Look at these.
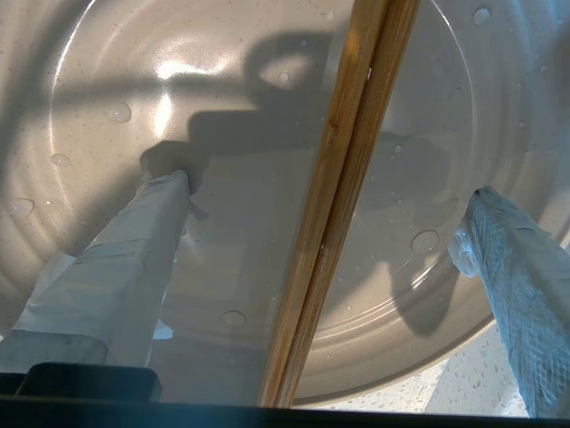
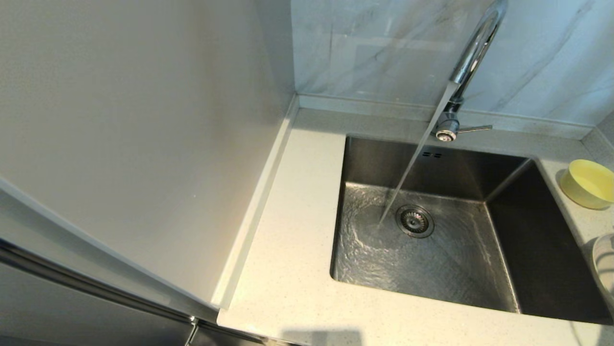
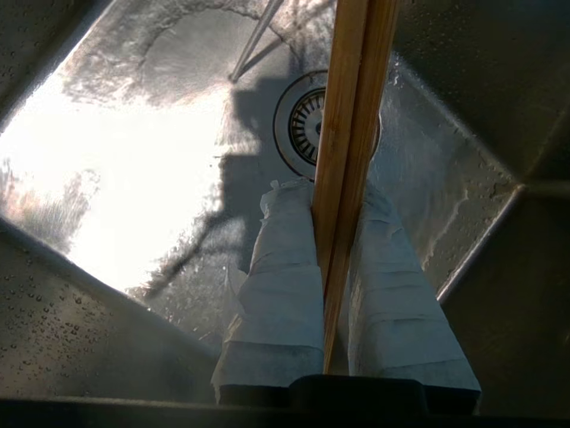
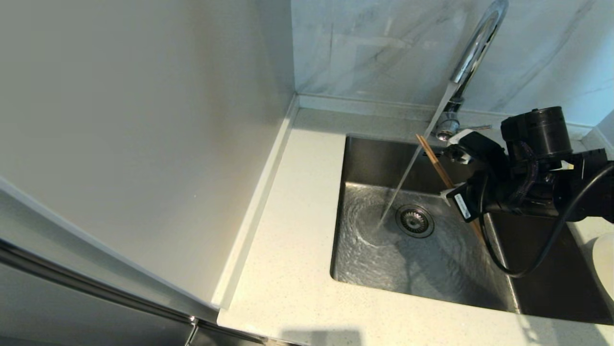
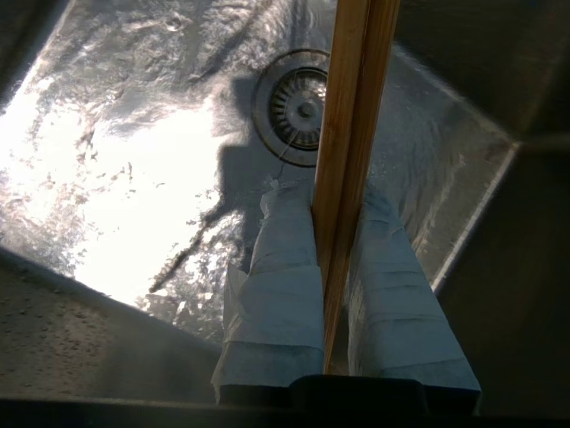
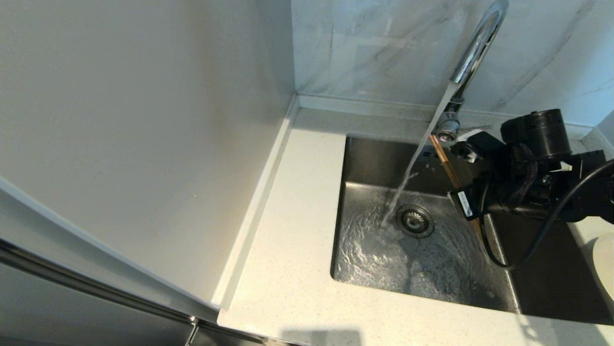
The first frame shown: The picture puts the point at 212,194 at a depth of 136 millimeters.
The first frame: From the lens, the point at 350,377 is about 164 millimeters away.
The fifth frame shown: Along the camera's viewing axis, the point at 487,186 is 437 millimeters out.
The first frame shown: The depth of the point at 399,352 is 161 millimeters.
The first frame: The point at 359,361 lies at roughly 164 millimeters from the camera.
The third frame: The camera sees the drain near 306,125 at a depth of 405 millimeters.
